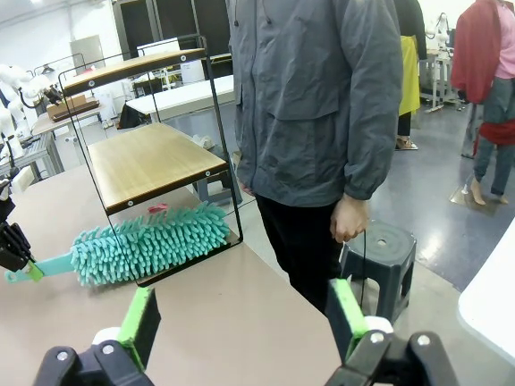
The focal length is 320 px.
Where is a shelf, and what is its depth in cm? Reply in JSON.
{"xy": [154, 160], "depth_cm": 57.6}
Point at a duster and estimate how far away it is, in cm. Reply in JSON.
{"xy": [154, 240], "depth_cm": 54.6}
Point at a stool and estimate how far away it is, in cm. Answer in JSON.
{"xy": [380, 249], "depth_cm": 111.1}
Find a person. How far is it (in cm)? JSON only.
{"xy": [318, 92], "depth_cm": 57.5}
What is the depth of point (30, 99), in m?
2.070
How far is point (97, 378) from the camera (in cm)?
8.8
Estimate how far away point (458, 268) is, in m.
1.318
